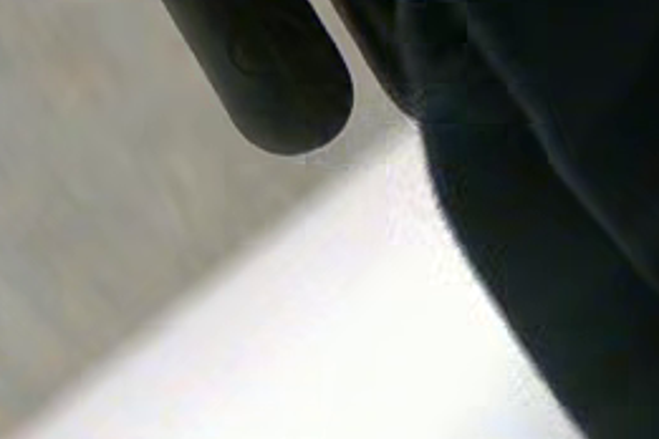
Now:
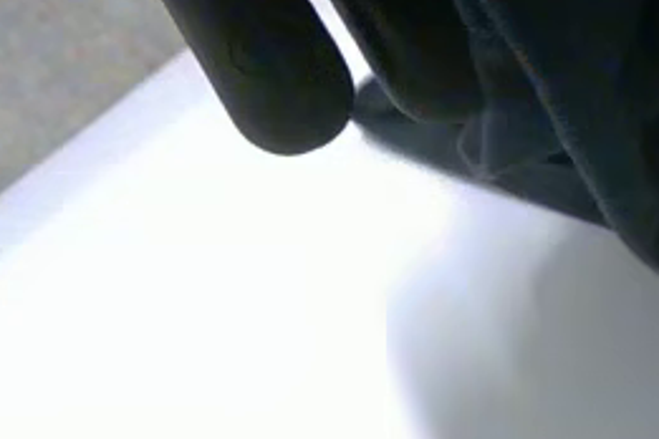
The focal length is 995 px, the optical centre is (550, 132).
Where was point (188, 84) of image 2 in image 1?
[237, 312]
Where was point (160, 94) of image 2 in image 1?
[207, 319]
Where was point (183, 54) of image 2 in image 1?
[226, 268]
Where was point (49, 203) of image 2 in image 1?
out of view
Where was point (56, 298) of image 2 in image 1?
out of view
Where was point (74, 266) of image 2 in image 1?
out of view
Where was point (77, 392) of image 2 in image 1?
out of view
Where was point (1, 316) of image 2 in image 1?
out of view
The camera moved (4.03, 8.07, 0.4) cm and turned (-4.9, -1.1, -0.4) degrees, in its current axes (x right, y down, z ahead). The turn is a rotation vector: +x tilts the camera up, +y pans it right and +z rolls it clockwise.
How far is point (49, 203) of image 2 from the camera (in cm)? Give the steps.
Same point in image 1: out of view, so can't triangulate
Depth ≈ 54.2 cm
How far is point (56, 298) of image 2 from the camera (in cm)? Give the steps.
Same point in image 1: out of view, so can't triangulate
Depth ≈ 41.8 cm
